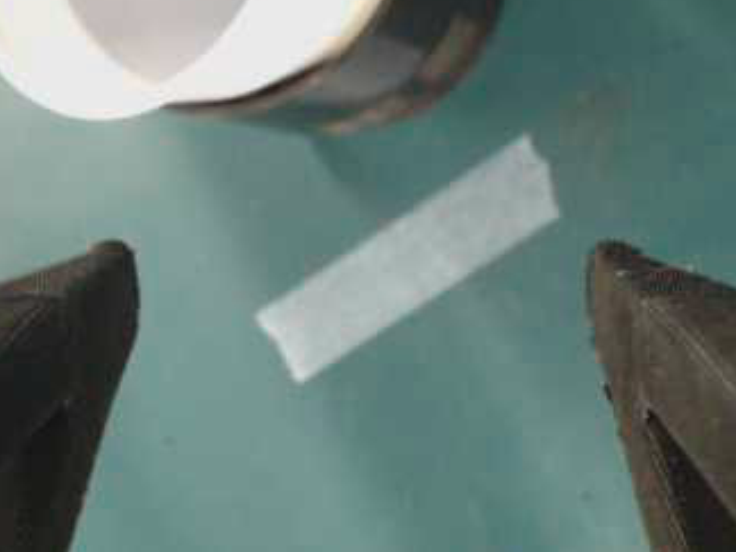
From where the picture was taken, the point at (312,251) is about 33 cm away.
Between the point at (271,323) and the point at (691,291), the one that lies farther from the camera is the point at (271,323).
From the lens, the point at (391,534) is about 32 cm away.
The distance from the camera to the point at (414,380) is 32 cm.
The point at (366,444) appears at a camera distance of 32 cm.
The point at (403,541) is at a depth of 32 cm.
